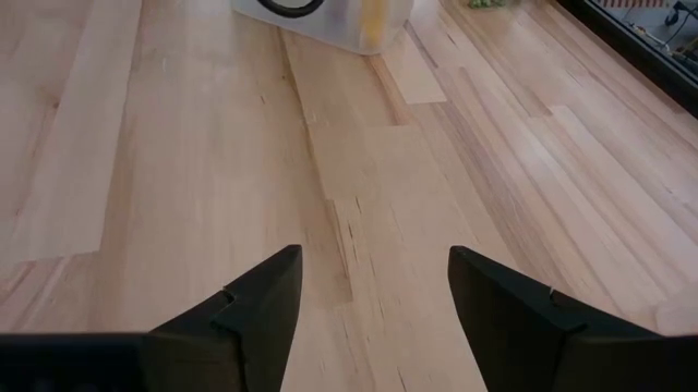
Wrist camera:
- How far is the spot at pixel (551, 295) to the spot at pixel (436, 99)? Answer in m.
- 0.282m.
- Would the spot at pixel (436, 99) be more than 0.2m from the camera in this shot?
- Yep.
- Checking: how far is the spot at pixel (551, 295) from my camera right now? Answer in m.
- 0.072m.
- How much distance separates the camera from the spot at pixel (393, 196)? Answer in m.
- 0.255m.
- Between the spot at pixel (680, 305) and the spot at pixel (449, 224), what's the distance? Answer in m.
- 0.154m.
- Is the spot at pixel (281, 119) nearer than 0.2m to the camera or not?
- Nope.
